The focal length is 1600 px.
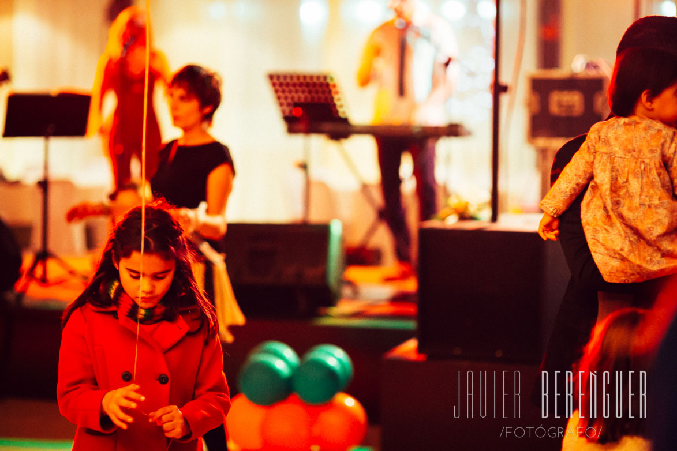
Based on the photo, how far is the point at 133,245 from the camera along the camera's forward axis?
3.11 metres

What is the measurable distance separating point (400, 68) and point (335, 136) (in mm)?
1539

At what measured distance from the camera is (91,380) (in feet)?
10.1

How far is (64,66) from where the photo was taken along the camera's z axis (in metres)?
15.9

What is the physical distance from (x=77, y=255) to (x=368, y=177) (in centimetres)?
422

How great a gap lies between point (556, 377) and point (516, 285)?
1774 mm

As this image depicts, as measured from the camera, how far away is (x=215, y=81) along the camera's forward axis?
470 centimetres

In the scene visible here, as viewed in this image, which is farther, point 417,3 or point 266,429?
point 417,3

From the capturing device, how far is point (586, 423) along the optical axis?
11.6ft

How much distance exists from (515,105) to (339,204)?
2039 millimetres

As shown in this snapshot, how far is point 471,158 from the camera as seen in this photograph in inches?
610

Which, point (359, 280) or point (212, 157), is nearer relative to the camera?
point (212, 157)

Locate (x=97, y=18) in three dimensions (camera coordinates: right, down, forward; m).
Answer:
(-2.40, -2.07, 15.97)

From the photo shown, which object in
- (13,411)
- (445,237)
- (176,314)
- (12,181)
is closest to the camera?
(176,314)

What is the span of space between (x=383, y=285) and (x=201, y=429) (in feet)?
23.6

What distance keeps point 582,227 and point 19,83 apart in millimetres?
12624

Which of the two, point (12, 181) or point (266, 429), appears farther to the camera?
point (12, 181)

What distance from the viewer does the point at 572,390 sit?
3.81 meters

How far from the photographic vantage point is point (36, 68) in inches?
619

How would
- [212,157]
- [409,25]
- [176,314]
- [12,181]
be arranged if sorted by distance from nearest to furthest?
[176,314], [212,157], [409,25], [12,181]

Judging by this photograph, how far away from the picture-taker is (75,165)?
16001 millimetres

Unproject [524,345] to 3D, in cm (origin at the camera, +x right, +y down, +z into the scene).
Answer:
(66, 42, 562)

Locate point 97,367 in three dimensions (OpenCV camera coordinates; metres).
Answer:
(-0.46, 0.27, 3.08)
